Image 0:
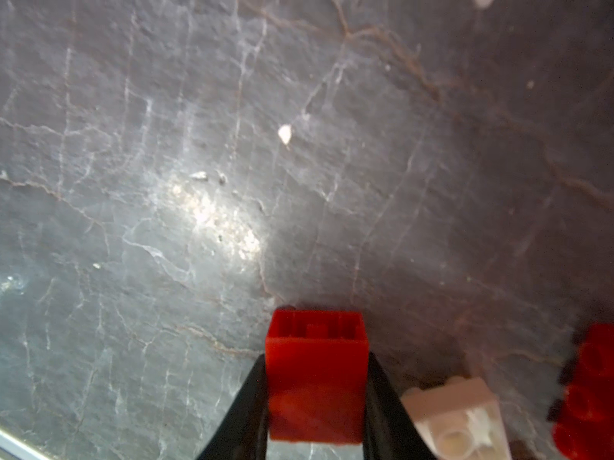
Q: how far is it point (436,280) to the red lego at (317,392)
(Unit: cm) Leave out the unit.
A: 5.1
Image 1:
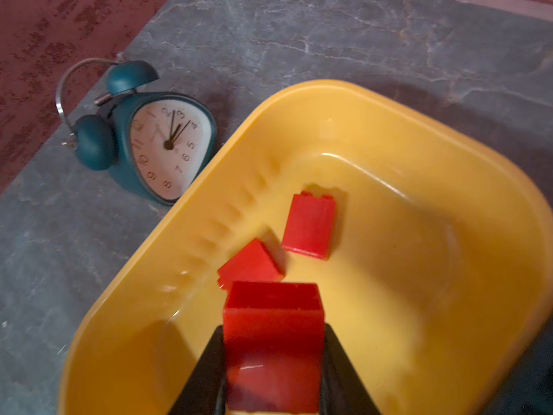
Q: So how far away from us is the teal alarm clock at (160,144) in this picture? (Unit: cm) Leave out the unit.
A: 19.6
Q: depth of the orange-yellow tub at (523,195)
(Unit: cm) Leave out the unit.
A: 11.3
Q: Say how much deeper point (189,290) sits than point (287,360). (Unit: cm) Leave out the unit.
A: 12.4
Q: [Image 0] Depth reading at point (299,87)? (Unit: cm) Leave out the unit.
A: 7.5
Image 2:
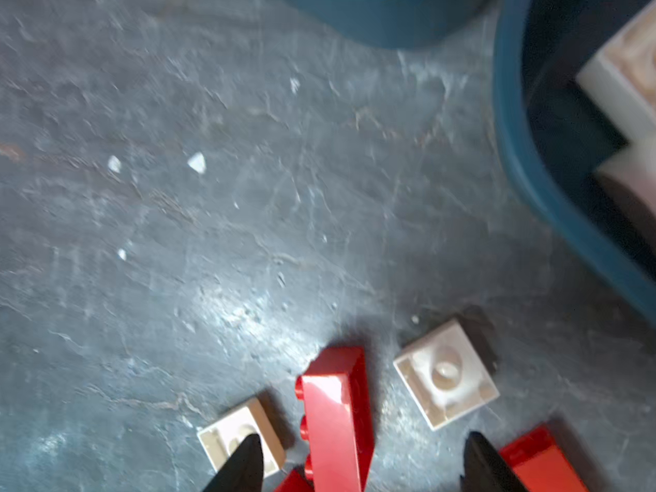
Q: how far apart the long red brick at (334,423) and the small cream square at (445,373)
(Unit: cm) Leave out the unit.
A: 4.8
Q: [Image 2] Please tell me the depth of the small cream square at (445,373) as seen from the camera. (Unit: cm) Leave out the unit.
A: 13.8
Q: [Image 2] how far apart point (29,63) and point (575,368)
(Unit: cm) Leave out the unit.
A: 30.5
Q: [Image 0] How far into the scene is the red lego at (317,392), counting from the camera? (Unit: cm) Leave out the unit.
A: 8.2
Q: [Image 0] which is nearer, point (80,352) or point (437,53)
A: point (437,53)
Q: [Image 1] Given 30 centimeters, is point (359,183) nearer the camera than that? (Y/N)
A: Y
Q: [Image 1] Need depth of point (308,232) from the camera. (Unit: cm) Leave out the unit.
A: 18.2
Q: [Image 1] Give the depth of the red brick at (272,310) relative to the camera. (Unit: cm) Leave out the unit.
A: 7.9
